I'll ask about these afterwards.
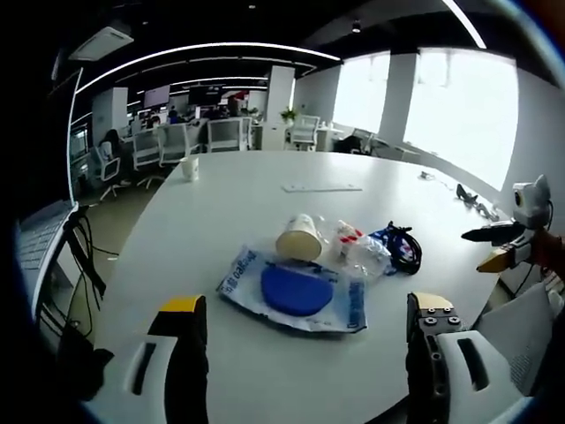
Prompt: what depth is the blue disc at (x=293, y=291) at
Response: 25.7 centimetres.

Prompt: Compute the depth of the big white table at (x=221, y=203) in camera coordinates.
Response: 46.8 centimetres.

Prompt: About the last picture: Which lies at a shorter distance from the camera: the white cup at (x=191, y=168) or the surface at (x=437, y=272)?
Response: The surface at (x=437, y=272).

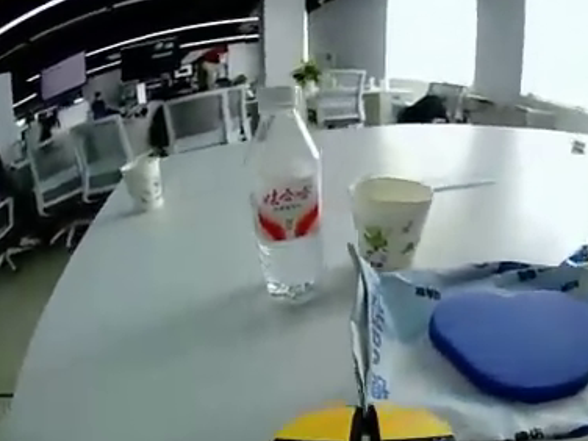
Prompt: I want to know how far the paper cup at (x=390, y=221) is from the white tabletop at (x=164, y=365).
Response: 21.5 centimetres.

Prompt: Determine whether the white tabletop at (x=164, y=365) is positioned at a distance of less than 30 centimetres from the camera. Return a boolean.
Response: True

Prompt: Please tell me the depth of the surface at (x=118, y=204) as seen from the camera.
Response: 60.1 centimetres.

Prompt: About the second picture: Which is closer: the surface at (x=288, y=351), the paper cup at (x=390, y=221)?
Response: The surface at (x=288, y=351).

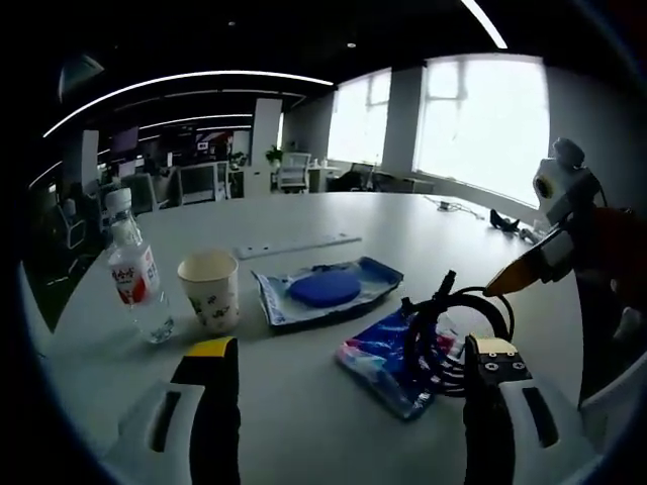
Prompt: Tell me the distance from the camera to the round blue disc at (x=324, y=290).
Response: 29.8 centimetres.

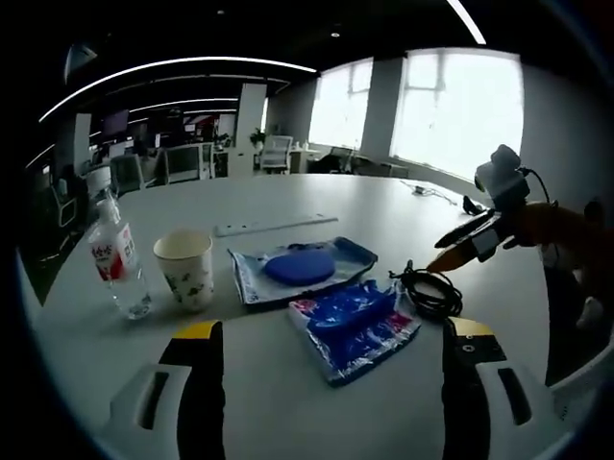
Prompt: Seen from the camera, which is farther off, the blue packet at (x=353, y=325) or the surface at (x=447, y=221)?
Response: The surface at (x=447, y=221).

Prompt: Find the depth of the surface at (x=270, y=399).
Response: 12.7 centimetres.

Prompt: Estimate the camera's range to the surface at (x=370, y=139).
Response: 277.7 centimetres.

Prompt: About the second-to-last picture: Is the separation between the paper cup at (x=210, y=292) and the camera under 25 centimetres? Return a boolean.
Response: True

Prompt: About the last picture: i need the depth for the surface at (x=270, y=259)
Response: 30.8 centimetres.

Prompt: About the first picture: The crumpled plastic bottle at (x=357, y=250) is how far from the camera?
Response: 30.4 centimetres.

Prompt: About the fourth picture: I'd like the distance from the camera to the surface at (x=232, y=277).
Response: 27.4 centimetres.

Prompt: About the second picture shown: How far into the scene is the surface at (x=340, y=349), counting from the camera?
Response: 22.6 centimetres.

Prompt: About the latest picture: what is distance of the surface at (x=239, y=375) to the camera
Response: 14.4 centimetres.

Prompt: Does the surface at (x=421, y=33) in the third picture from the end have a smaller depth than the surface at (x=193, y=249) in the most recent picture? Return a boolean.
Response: False

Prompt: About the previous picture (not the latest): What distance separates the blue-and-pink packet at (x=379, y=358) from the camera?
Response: 19.3 centimetres.

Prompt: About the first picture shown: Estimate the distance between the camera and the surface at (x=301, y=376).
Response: 15.9 centimetres.

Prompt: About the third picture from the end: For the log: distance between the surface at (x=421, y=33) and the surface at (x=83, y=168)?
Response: 368.3 centimetres.

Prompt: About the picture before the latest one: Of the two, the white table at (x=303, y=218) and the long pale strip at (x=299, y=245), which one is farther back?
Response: The white table.

